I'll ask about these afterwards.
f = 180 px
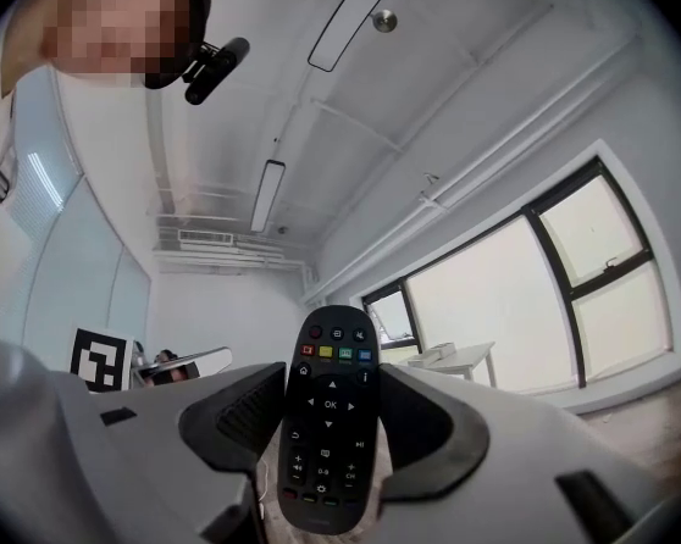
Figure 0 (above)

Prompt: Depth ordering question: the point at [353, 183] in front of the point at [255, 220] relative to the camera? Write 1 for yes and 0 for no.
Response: 0

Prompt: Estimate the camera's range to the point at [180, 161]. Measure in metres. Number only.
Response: 1.72

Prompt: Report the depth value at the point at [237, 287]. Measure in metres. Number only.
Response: 3.19

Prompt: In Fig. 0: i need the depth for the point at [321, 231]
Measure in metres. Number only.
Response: 3.61

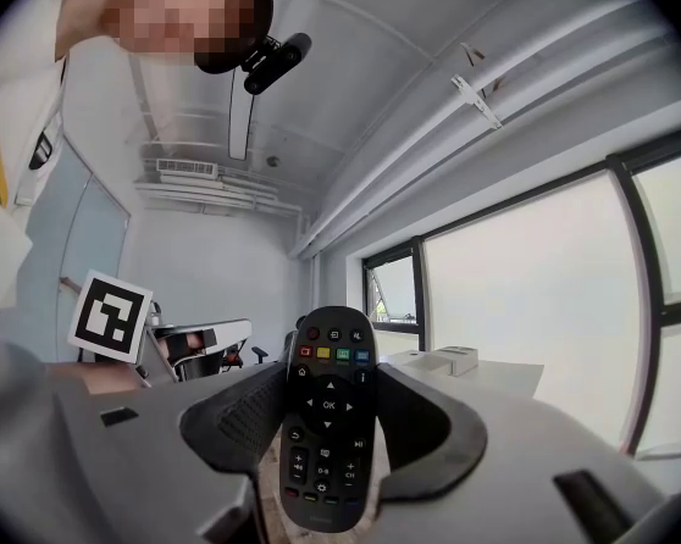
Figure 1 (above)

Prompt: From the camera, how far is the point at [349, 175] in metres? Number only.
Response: 2.26

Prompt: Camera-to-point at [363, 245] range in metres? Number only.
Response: 2.08

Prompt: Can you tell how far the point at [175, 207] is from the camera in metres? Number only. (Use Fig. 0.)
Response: 2.30

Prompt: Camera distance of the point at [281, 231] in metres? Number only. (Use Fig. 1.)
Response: 3.13

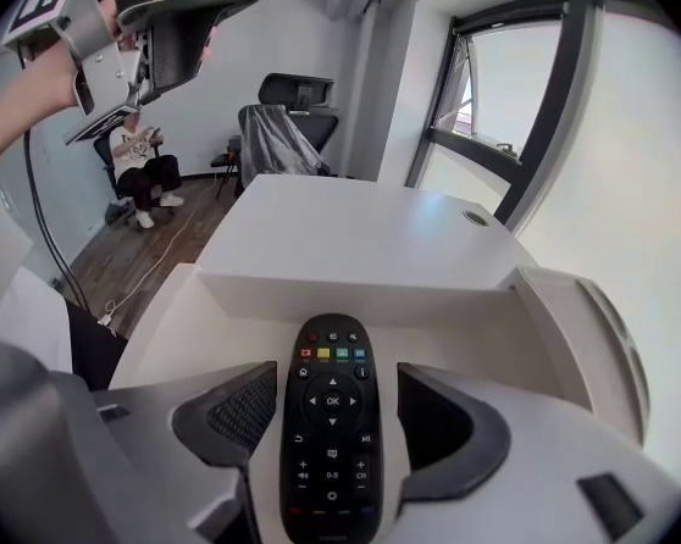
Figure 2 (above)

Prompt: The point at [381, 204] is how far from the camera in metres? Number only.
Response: 0.32

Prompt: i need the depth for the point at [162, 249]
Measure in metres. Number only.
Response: 1.20

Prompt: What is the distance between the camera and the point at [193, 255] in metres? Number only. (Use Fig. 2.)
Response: 1.21

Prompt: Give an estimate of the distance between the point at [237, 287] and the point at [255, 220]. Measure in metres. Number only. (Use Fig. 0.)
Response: 1.58

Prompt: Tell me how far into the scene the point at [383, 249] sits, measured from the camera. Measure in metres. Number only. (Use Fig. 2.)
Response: 0.23

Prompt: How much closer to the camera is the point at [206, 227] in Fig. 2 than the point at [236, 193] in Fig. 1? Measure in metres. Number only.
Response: 0.97

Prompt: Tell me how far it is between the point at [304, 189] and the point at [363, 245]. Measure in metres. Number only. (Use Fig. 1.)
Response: 1.64

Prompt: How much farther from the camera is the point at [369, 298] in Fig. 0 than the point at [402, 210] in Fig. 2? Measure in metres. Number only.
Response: 2.75

